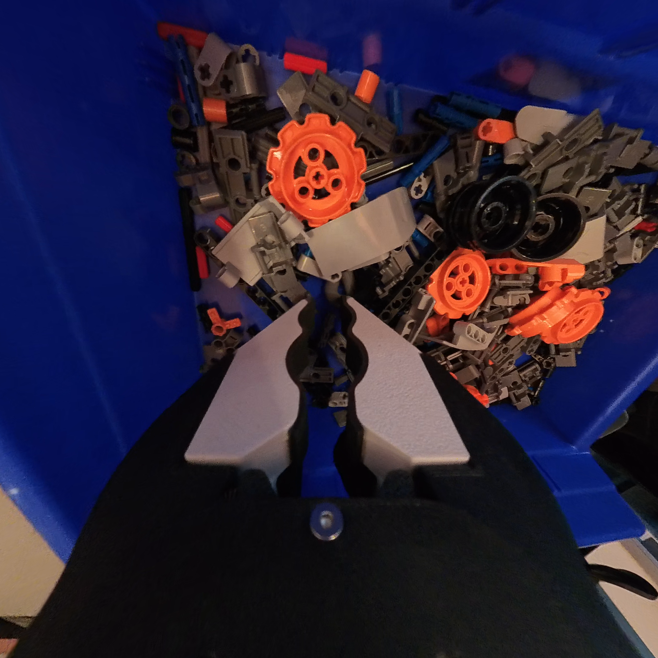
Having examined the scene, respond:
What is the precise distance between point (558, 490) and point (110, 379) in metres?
0.249

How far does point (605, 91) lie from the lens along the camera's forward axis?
0.318 ft

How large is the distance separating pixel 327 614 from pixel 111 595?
0.105ft

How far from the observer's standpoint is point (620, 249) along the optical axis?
0.533 feet

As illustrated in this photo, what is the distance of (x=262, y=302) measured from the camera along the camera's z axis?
14.5cm

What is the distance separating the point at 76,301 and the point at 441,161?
0.467ft

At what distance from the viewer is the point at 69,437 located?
0.221 feet

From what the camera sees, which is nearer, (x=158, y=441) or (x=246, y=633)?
(x=246, y=633)

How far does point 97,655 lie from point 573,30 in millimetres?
156

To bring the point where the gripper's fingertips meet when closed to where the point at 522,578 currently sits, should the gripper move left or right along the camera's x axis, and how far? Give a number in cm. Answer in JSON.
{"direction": "right", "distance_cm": 3.0}

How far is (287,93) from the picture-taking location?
106 millimetres

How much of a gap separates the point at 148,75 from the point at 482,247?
13.6 centimetres

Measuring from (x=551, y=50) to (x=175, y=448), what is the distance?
0.149 metres

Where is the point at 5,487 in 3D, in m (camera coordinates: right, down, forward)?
(-0.066, 0.032, 0.056)

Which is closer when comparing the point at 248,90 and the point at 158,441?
the point at 158,441

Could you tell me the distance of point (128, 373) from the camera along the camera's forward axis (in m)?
0.089

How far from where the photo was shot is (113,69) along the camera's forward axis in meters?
0.072

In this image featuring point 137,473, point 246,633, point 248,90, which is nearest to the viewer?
point 246,633

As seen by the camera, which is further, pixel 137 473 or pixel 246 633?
pixel 137 473

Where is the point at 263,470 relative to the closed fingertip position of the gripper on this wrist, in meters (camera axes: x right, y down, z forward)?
(-0.016, 0.049, -0.085)

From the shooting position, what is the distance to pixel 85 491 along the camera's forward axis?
0.074 m

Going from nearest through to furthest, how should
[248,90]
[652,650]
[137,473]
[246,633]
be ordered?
[246,633] < [137,473] < [248,90] < [652,650]

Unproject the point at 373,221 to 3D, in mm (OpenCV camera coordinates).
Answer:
(20, -48, 123)

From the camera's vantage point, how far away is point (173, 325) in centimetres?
12.1

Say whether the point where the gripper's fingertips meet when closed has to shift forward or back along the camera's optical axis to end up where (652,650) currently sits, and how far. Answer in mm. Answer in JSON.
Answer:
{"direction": "forward", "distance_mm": 790}

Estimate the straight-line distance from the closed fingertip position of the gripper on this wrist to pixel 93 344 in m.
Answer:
0.102

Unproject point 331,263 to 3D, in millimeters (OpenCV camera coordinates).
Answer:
(1, -32, 133)
